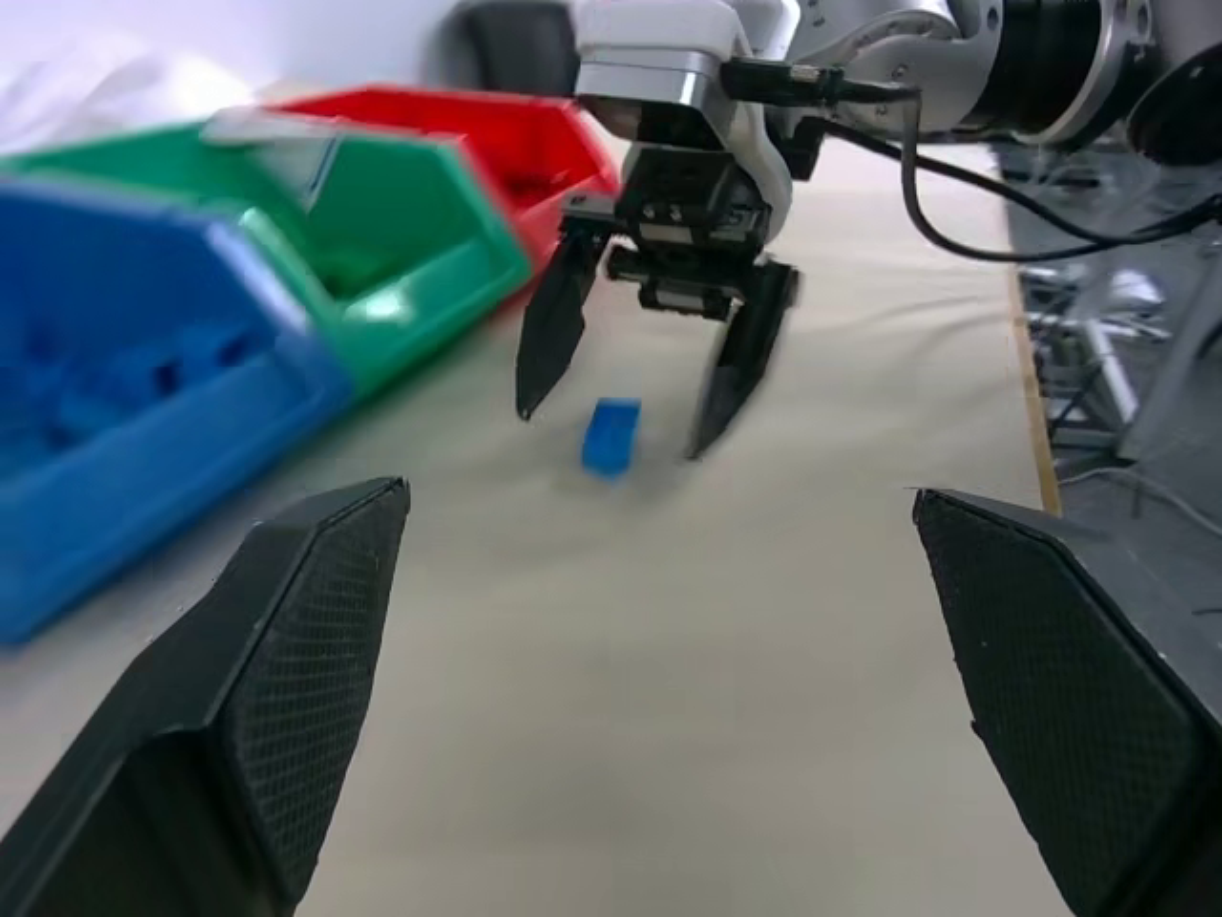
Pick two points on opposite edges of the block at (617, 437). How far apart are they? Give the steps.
Physical size ≈ 1.6 cm
Endpoints: (586, 432), (635, 440)
Size in pixels = √((635 − 586)² + (440 − 432)²) = 50 px
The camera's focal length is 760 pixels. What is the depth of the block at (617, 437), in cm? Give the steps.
Depth = focal length × physical size ÷ size in pixels = 760 × 1.6 ÷ 50 = 24.3 cm
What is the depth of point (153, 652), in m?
0.06
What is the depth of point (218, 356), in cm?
21.0
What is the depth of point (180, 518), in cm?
18.5
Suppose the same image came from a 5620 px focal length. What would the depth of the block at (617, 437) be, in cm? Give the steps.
Depth = focal length × physical size ÷ size in pixels = 5620 × 1.6 ÷ 50 = 179.8 cm
